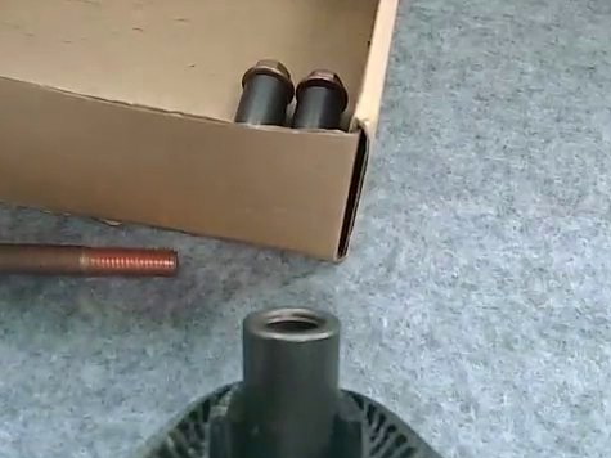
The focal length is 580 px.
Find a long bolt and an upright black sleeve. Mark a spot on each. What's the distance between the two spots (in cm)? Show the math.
Long bolt: pixel (59, 260), depth ~ 18.4 cm
Upright black sleeve: pixel (290, 376), depth ~ 10.6 cm
Offset across the image ~ 8.2 cm
Depth offset = 18.4 - 10.6 = 7.8 cm
Straight-line distance = sqrt(offset across the image**2 + depth offset**2) = sqrt(8.2**2 + 7.8**2) = 11.3 cm
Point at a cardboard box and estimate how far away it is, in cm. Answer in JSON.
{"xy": [156, 156], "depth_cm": 16.4}
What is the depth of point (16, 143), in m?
0.170
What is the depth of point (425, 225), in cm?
21.5
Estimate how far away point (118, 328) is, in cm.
18.4
